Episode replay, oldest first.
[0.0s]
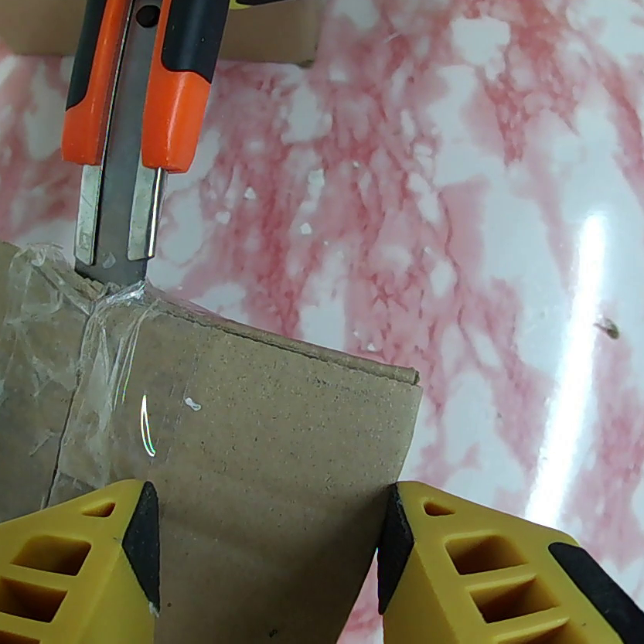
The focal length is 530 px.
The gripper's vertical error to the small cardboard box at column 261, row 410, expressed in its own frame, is 0.6 inches up.
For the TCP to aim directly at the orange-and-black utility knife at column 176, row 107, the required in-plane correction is 0.4 inches to the left and 2.4 inches up.
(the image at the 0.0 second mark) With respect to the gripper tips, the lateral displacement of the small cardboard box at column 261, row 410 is 0.2 inches to the right.
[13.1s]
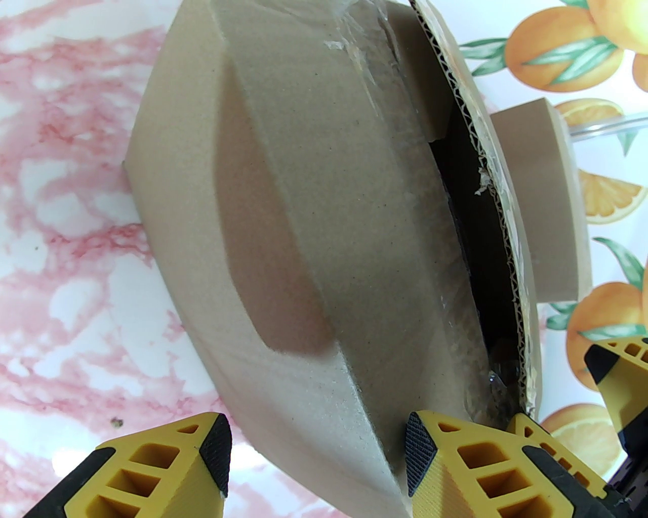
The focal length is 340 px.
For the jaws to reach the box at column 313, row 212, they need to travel 0.2 inches to the right, 2.2 inches up and 0.6 inches forward.
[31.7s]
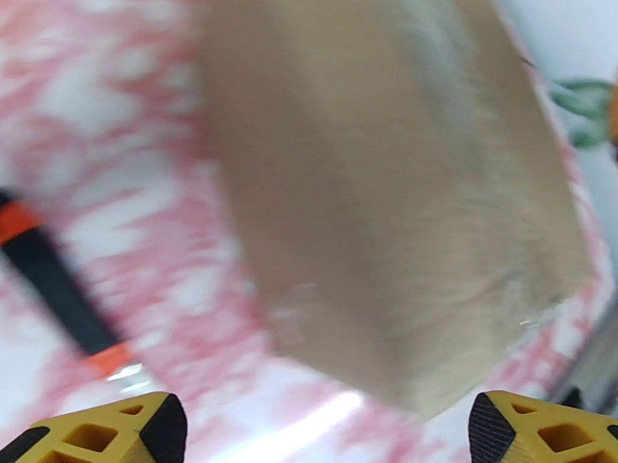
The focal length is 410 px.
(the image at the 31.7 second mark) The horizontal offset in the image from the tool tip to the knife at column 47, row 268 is 6.2 inches to the left.
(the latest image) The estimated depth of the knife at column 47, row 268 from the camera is 7.8 inches.
